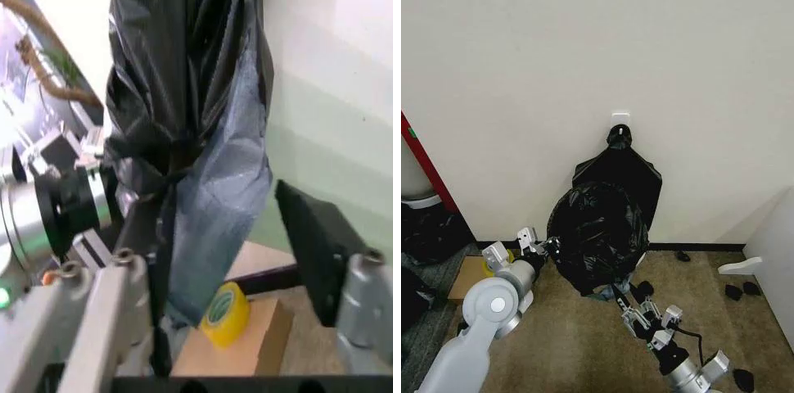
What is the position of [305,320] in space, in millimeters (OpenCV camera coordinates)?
(245, 211, 596)

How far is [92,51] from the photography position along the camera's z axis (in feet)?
2.20

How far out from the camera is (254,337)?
56.3cm

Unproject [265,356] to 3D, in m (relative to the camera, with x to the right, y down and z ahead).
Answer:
(0.140, 0.244, 0.535)

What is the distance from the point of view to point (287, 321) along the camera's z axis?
1.946ft

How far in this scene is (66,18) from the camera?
2.212 ft

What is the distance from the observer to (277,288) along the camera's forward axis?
2.353ft

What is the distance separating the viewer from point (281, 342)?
1.862ft

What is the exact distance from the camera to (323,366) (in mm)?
499

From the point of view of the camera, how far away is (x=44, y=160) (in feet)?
3.44

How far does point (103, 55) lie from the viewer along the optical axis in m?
0.66

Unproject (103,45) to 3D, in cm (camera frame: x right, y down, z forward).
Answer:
(-22.6, -27.4, 64.4)
